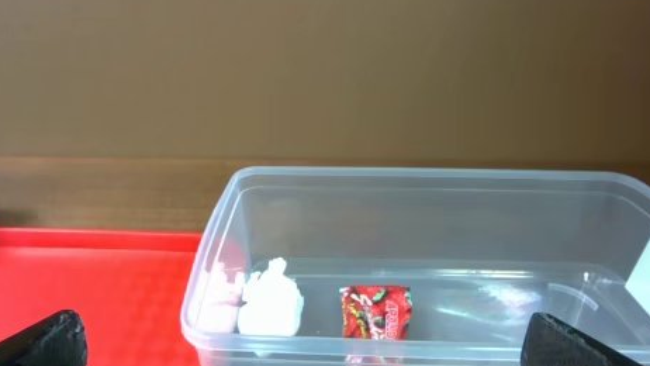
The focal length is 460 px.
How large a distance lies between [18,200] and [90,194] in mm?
80

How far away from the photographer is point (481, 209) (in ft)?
1.247

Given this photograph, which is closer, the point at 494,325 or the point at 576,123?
the point at 494,325

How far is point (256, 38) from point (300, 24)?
0.188 feet

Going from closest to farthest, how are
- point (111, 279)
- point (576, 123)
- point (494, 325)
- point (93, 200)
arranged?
1. point (494, 325)
2. point (111, 279)
3. point (93, 200)
4. point (576, 123)

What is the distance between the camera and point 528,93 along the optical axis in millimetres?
602

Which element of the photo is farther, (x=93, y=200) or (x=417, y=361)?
(x=93, y=200)

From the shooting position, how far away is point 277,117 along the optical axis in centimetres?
61.2

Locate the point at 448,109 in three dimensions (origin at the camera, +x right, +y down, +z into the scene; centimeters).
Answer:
(16.3, -9.9, 61.0)

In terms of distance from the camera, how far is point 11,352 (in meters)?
0.072

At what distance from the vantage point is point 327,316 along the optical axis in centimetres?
36.6

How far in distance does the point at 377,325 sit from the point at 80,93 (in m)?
0.495

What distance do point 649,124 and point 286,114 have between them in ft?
1.598

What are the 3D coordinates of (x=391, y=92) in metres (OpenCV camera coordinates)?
(0.087, -0.119, 0.597)

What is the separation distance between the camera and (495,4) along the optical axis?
0.548 meters

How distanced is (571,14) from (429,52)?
173 millimetres

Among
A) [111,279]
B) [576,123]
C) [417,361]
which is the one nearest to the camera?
[417,361]

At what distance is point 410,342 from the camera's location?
21.5 centimetres

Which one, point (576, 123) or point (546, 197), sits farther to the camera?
point (576, 123)

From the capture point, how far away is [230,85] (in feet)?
1.931

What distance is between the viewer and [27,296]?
14.65 inches

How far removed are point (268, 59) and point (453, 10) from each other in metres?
0.235

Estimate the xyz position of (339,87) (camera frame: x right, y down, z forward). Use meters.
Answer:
(0.019, -0.124, 0.594)
